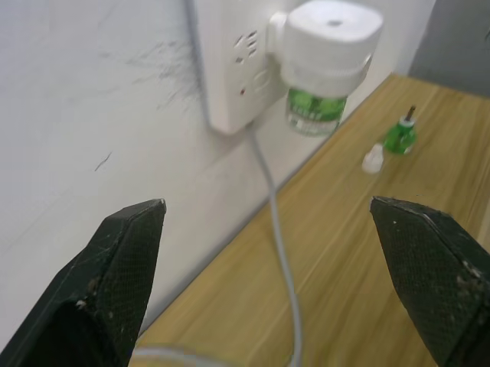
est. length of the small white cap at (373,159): 4.6 cm
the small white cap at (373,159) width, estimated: 2.6 cm
